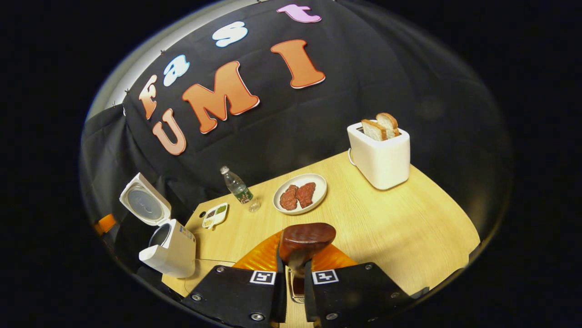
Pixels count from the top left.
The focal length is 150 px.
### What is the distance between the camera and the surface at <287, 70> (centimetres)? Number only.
49.8

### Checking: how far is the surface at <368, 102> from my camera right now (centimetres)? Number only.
54.7

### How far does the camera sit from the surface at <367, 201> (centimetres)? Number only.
34.6

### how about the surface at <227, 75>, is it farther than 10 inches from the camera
Yes

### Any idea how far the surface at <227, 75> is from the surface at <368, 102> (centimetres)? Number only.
66.8

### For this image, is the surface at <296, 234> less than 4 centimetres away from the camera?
No

